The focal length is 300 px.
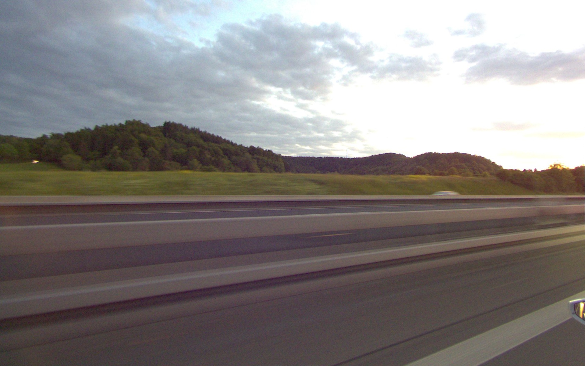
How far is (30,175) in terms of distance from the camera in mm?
33392

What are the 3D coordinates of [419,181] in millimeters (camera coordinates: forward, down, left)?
(62672, -807, -26130)

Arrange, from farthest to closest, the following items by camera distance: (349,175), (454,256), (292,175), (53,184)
(349,175), (292,175), (53,184), (454,256)

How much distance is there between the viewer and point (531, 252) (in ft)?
21.3

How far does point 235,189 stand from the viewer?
4033 centimetres

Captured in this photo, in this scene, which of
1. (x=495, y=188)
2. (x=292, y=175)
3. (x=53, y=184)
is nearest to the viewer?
(x=53, y=184)

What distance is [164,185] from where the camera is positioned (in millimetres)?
36882

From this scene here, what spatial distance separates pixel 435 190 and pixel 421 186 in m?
2.95

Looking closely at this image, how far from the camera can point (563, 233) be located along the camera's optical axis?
6219 mm

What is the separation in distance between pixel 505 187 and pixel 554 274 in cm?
8749

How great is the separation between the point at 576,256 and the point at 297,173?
167 feet

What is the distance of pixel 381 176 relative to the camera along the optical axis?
221ft

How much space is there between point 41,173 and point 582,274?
149 ft

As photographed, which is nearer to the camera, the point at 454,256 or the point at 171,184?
the point at 454,256

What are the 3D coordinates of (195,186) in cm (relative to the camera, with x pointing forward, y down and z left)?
(3843, 14, 1276)

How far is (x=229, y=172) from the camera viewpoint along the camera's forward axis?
151 feet

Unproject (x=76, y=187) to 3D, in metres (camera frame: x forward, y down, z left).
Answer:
(32.07, 0.25, 23.29)

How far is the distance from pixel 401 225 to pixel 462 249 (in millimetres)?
1204

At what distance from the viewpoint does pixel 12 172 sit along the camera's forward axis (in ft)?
113

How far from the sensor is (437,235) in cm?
954

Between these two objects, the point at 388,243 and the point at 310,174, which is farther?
the point at 310,174

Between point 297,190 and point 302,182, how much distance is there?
3.62 m

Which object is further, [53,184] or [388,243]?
[53,184]
